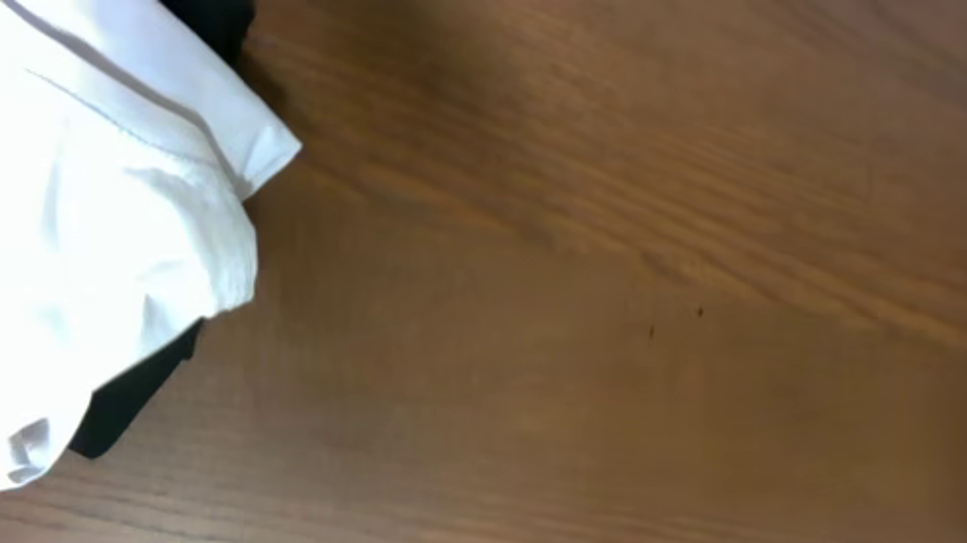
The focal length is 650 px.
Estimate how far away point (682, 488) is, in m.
0.398
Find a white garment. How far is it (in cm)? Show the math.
Location: (58, 234)
Opposite edges: (59, 44), (59, 454)
Span in pixels = 454 - 44 = 410 px
Physical span: about 14.3 cm
Depth = focal length * physical span / span in pixels = 650 * 14.3 / 410 = 22.7 cm
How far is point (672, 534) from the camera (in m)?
0.394
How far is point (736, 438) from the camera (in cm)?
41.3
